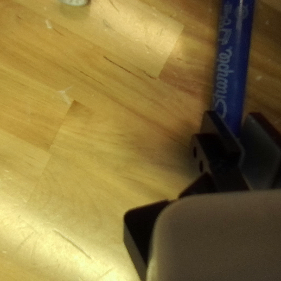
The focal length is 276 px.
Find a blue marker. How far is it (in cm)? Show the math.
Location: (233, 74)
Endpoints: (216, 64), (247, 68)
Apparent size = sqrt((247 - 216)**2 + (68 - 64)**2) = 31 px
Real size ~ 1.7 cm
Distance = focal length * real size / apparent size = 276 * 1.7 / 31 = 15.1 cm
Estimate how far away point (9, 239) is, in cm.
16.8
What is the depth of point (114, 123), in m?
0.17
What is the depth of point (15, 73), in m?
0.16
